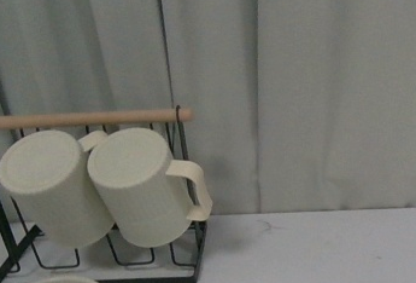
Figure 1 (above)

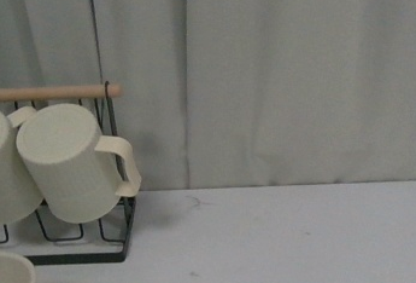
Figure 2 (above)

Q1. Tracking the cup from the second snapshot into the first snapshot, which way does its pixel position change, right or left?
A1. Right.

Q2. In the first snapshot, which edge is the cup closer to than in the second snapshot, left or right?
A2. Right.

